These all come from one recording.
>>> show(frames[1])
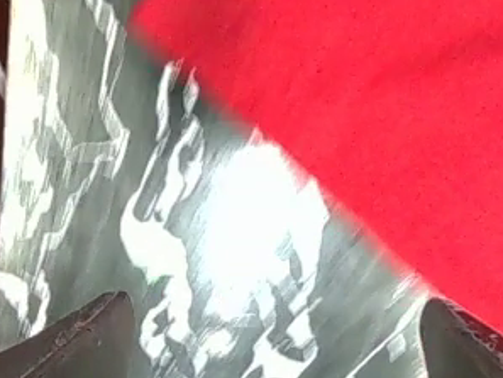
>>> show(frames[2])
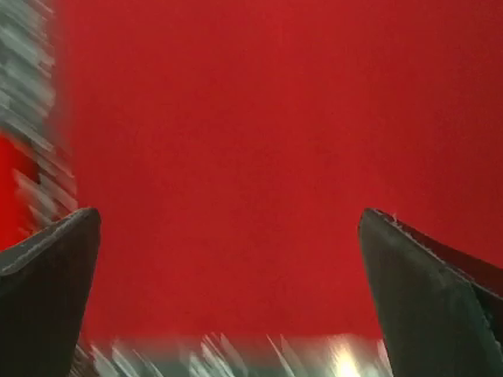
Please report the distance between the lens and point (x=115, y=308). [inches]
about 19.9 inches

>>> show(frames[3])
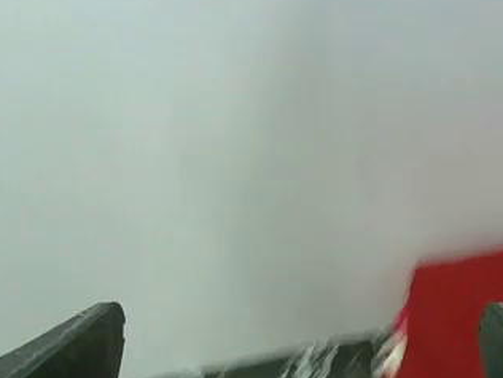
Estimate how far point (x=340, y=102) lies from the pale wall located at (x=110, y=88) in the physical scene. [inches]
about 6.3 inches

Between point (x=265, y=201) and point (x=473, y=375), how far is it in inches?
about 8.3 inches

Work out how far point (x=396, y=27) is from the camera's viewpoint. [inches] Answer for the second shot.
about 13.7 inches

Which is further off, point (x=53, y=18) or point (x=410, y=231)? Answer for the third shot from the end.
point (x=410, y=231)

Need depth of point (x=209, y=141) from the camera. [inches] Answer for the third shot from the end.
about 9.8 inches

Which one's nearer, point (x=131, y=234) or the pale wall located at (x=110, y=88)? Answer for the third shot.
the pale wall located at (x=110, y=88)

